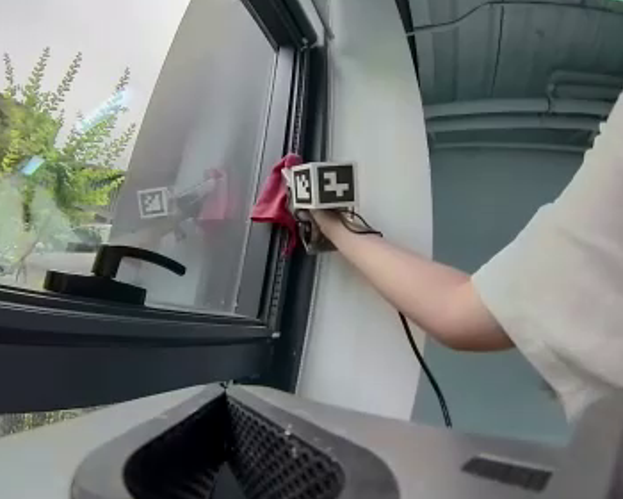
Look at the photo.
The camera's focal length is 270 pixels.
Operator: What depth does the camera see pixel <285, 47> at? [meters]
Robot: It's 0.666 m away.
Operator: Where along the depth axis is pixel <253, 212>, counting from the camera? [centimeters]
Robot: That's 53.3 cm.
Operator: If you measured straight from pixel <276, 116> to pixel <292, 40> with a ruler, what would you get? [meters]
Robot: I get 0.253 m.
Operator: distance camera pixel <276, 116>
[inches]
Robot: I'd estimate 24.0 in.
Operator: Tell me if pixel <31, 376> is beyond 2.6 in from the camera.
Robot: yep
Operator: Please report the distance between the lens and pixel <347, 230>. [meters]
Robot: The depth is 0.413 m.
